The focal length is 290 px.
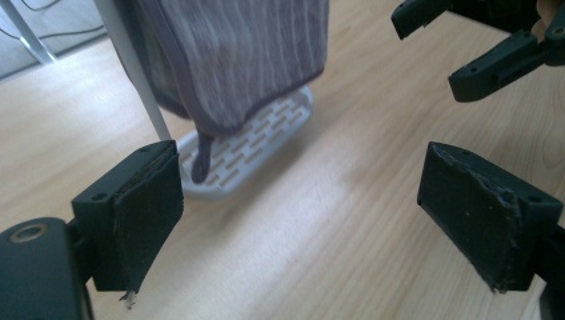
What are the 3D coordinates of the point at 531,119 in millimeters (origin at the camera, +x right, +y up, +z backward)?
(277, 44, -317)

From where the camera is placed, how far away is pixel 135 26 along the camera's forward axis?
0.138m

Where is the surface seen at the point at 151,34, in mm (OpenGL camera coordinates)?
(-63, 61, -139)

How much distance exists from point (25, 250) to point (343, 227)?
0.207m

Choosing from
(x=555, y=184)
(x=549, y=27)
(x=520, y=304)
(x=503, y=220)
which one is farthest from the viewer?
(x=555, y=184)

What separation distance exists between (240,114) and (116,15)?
8.3cm

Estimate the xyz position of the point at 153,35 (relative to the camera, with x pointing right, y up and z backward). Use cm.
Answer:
(-6.1, 6.0, -13.8)

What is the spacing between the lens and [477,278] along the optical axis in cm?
21.2

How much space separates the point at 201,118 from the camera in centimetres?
16.5

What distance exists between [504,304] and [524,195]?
0.197 m

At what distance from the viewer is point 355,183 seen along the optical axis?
25.8cm

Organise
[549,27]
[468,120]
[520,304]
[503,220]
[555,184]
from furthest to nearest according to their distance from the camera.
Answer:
[468,120] > [555,184] > [520,304] > [549,27] > [503,220]

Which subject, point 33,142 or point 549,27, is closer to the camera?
point 549,27

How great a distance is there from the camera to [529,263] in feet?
0.214

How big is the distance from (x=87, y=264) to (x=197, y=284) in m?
0.156

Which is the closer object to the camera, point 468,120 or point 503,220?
point 503,220

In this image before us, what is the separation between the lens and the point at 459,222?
80 mm

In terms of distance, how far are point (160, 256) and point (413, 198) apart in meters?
0.212

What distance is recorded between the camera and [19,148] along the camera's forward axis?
0.877 ft

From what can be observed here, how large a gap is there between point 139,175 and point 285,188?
0.601 ft

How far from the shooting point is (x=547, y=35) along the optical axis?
140 mm

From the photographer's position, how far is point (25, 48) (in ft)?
4.547

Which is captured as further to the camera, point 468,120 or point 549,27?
point 468,120
